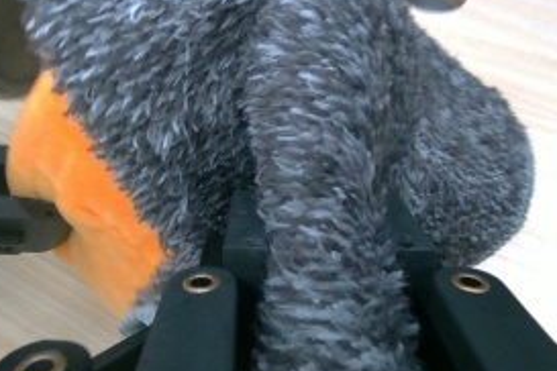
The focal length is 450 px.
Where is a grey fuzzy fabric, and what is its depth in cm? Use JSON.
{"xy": [329, 143], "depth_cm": 7.8}
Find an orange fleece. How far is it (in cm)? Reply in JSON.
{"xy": [84, 215], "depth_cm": 12.2}
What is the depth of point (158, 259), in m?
0.116
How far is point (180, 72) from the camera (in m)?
0.086
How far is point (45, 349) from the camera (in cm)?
6.1
